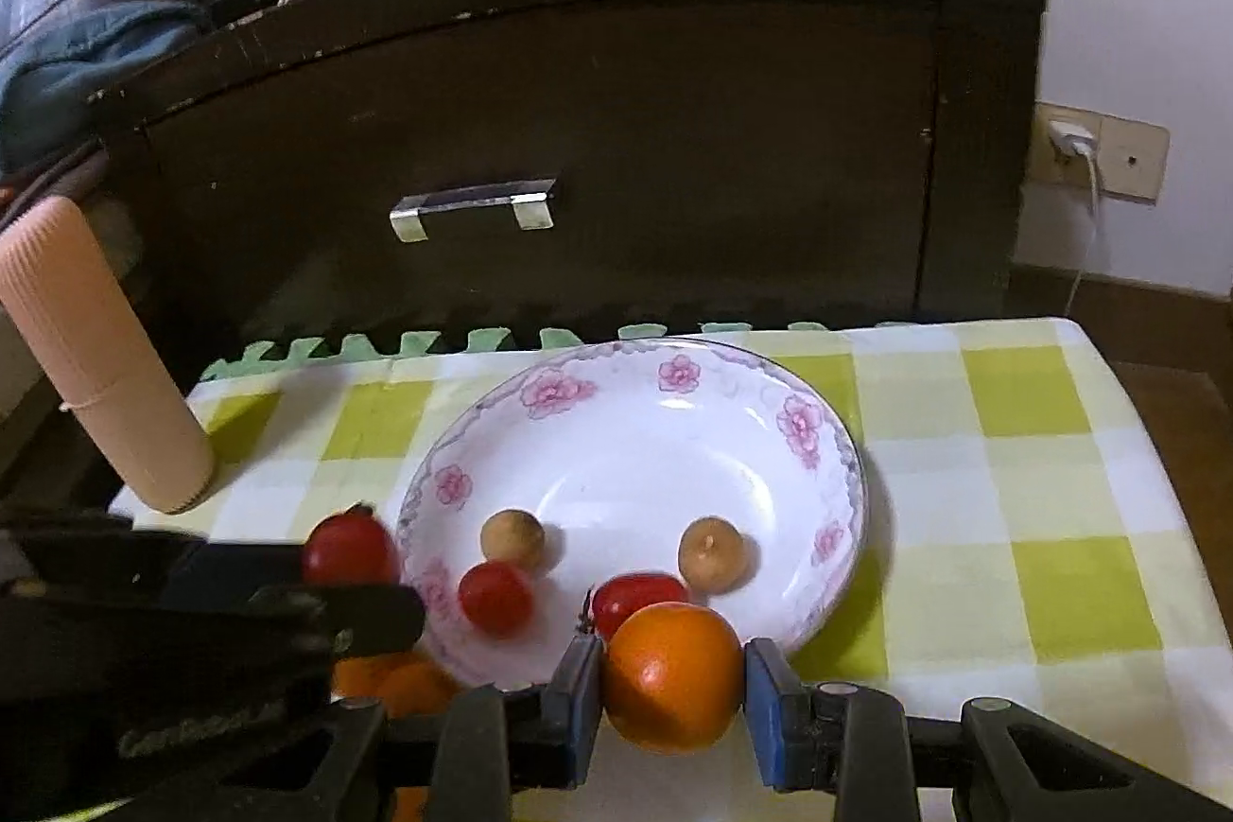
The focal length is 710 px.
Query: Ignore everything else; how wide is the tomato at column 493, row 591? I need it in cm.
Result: 2.6 cm
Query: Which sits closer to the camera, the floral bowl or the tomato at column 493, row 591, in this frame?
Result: The tomato
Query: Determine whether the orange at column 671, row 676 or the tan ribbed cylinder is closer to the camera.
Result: The orange
